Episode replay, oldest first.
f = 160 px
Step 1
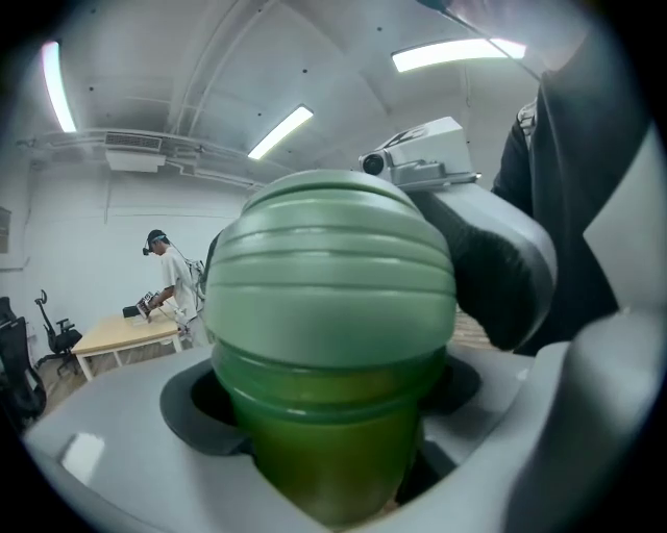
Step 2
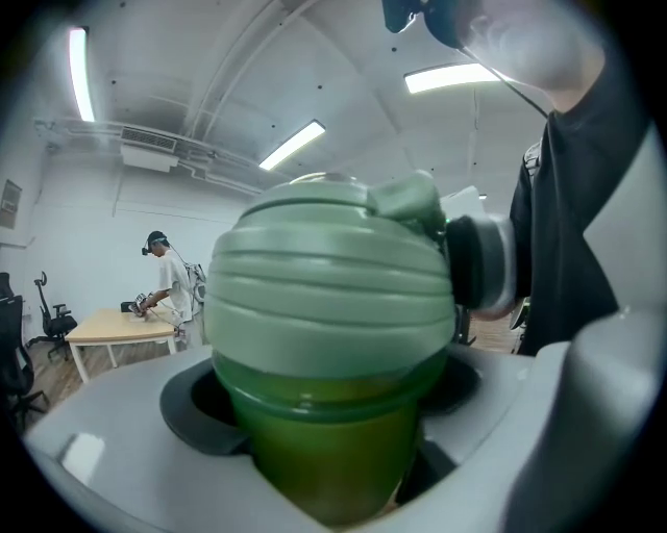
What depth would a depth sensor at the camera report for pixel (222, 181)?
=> Approx. 2.30 meters.
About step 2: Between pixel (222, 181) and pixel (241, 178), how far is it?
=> Approx. 0.61 meters.
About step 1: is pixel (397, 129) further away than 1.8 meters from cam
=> Yes.
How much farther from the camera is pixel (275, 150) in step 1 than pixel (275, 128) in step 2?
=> 0.83 meters.
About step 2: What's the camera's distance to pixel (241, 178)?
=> Approx. 2.81 meters.
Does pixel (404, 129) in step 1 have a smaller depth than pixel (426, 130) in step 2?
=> No.
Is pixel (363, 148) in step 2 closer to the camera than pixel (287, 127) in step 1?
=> No.
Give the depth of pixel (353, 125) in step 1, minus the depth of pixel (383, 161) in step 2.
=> -0.78 meters.
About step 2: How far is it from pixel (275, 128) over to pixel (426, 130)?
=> Approx. 2.74 meters.
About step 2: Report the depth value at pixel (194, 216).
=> Approx. 2.34 meters.
